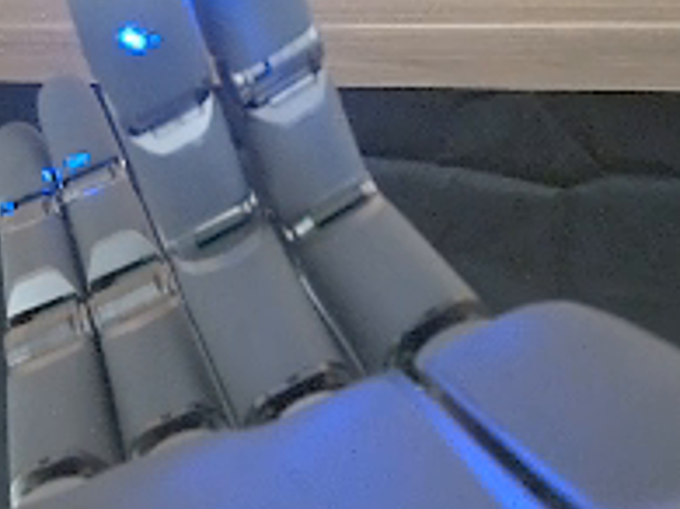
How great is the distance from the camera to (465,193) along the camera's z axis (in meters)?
0.683

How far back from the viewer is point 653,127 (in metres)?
0.688

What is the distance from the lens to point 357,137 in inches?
26.93

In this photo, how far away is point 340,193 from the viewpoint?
117mm

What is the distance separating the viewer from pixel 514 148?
2.248ft

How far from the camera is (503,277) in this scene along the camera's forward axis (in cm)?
67.9

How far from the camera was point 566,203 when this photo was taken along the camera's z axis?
2.245 feet

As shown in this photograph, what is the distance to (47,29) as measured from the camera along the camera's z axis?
52.5cm

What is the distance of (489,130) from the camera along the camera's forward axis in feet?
2.247
